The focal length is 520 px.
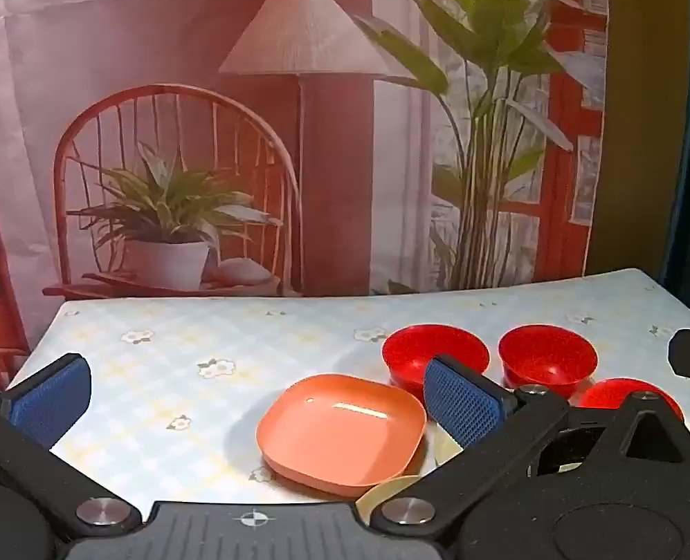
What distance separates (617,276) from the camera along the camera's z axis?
0.776 m

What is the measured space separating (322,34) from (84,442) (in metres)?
0.566

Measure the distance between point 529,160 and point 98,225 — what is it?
0.664 m

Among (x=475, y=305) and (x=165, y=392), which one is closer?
(x=165, y=392)

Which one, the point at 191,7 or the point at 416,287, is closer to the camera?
the point at 191,7

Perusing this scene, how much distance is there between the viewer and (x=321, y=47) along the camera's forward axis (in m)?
0.638

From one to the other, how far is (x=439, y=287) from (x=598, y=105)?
380mm

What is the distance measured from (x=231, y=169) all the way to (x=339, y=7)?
0.273 meters

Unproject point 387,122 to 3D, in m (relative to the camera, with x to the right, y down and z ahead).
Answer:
(0.062, -0.213, 0.695)

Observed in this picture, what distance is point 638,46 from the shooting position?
65.5cm

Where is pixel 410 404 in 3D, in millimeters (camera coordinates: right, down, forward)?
(66, 122, 499)

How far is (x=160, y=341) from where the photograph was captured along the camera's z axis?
2.043ft

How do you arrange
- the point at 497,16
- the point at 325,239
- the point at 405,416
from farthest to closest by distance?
1. the point at 325,239
2. the point at 497,16
3. the point at 405,416

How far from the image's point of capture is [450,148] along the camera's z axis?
0.715 metres

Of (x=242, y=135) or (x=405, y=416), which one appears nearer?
(x=405, y=416)

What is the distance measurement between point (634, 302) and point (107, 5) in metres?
0.868

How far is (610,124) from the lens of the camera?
2.318 feet

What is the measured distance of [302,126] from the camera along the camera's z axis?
69.0 centimetres

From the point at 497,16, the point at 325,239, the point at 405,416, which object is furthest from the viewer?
the point at 325,239

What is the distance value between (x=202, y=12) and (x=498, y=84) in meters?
0.416

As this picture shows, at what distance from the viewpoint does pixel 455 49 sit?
2.123ft

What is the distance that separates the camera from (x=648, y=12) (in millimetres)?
629

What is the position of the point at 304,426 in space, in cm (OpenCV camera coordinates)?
(-3.6, 14.2, 49.4)
